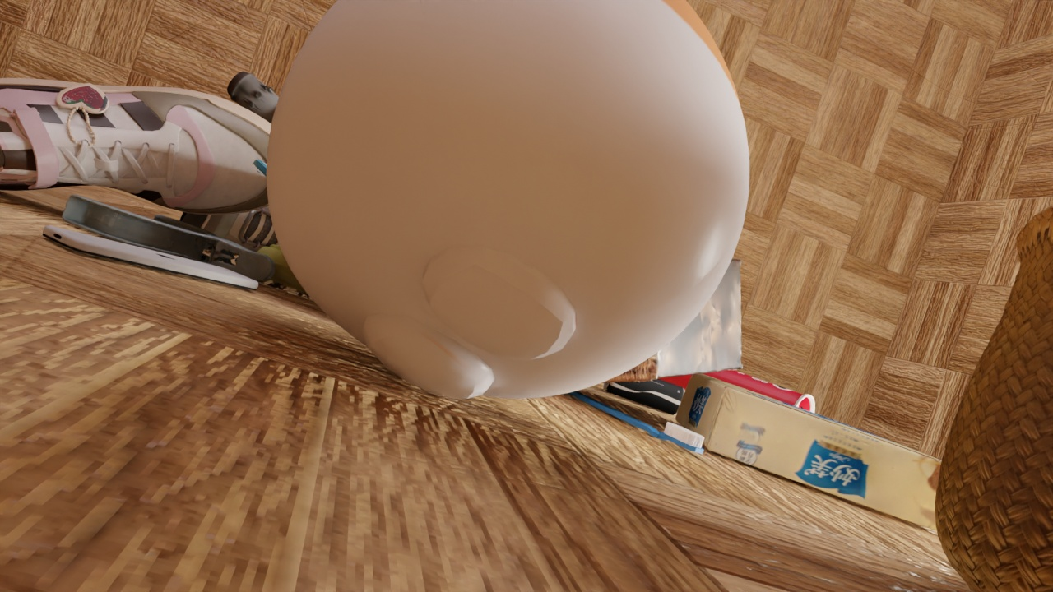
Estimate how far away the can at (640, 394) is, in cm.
79.9
